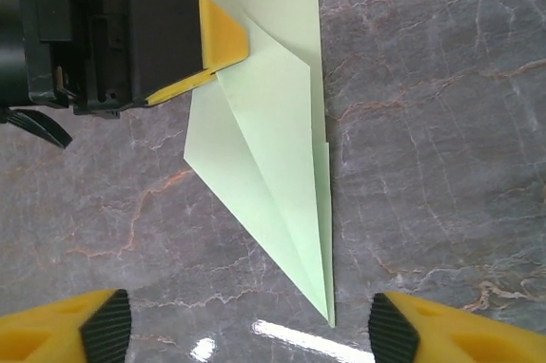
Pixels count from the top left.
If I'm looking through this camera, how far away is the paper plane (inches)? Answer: 8
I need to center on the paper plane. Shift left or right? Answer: right
